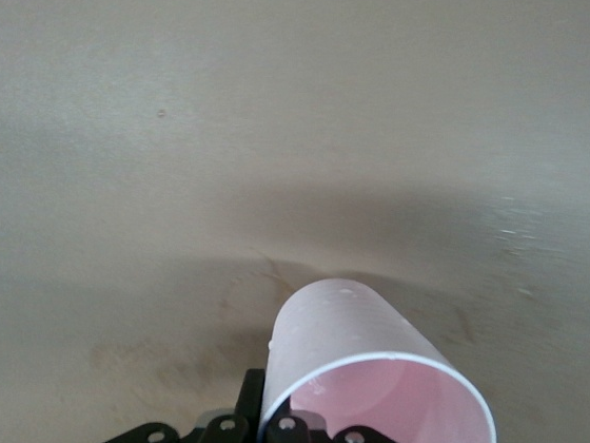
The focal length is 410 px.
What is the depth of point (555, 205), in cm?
21.4
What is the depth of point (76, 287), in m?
0.217
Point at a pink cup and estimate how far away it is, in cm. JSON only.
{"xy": [400, 389], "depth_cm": 19.2}
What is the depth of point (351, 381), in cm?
21.0
